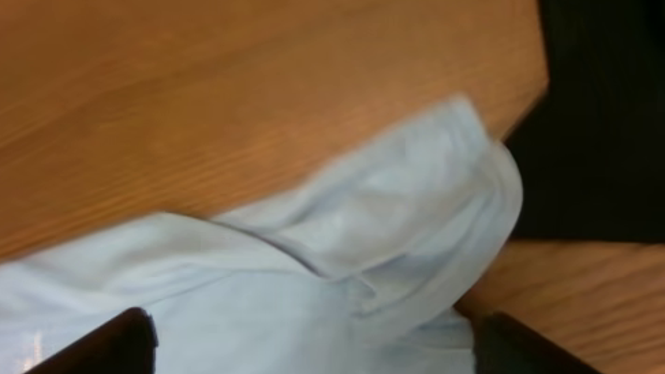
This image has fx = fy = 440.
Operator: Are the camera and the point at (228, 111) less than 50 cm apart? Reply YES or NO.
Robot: YES
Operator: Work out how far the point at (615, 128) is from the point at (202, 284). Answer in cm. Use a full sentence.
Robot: The direct distance between the point at (615, 128) and the point at (202, 284) works out to 21.4 cm.
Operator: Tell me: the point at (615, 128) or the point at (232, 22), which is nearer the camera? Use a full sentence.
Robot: Depth-wise, of the point at (615, 128) and the point at (232, 22), the nearer is the point at (615, 128).
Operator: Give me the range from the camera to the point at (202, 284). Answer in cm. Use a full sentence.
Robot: The distance from the camera to the point at (202, 284) is 23.9 cm.
